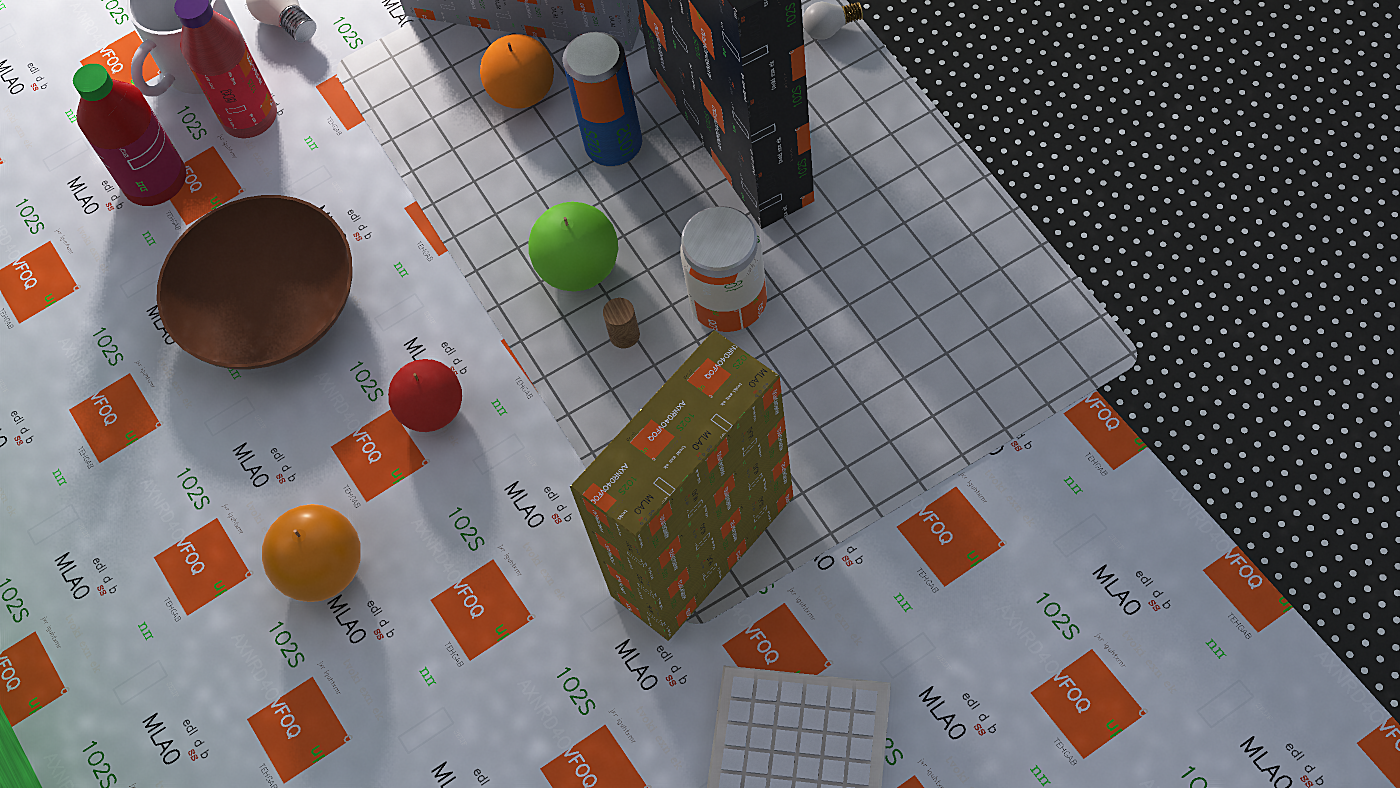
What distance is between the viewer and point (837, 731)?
55.04 inches

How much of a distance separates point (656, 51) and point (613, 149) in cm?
9.8

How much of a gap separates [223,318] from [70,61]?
1.151 ft

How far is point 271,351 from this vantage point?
5.268 feet

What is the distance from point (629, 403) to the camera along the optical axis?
5.112ft

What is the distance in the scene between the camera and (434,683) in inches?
57.58

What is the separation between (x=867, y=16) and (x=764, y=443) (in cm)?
164.6

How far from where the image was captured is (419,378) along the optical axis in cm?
152.4

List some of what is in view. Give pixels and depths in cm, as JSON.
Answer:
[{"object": "box", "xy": [688, 484], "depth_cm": 129.2}]

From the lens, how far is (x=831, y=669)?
1438mm

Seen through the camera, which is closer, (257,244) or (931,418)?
(931,418)

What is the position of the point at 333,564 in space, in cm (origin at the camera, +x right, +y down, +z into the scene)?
(-28.8, 13.4, 145.4)

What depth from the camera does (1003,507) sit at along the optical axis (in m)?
1.486

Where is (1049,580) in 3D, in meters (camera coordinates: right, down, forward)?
(0.275, 0.147, 1.455)

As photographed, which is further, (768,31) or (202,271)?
(202,271)

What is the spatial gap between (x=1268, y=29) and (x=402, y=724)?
1.918m

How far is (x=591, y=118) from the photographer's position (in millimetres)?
1600

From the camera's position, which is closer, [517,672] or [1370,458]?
[517,672]
